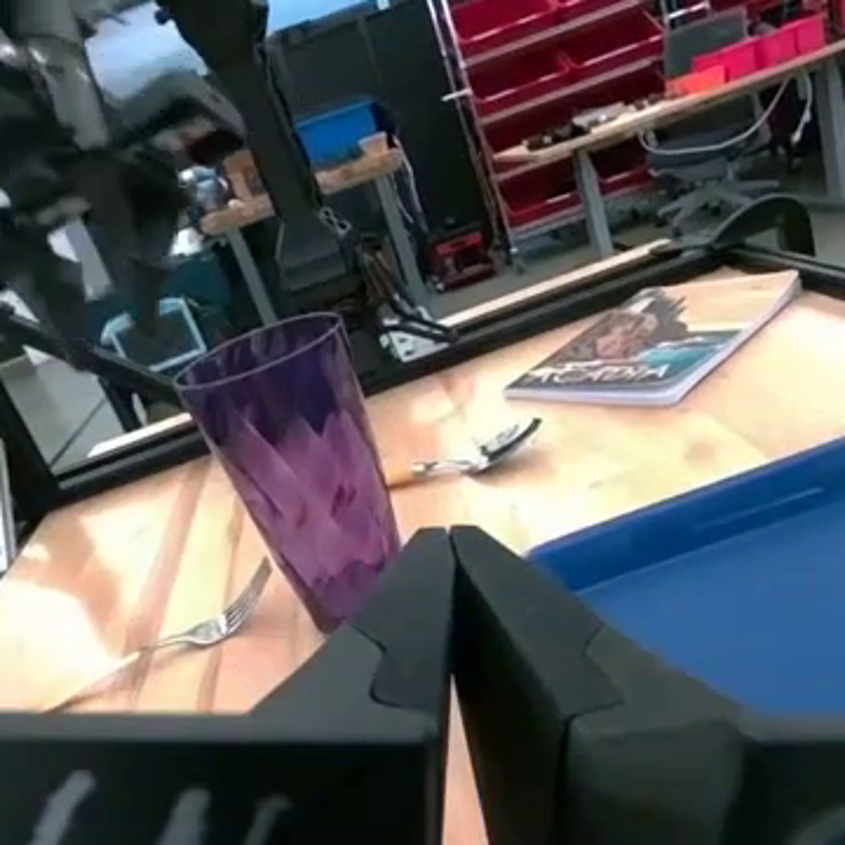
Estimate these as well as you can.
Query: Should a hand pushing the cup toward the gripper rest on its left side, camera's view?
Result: Yes.
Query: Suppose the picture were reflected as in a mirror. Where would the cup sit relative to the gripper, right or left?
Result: Right.
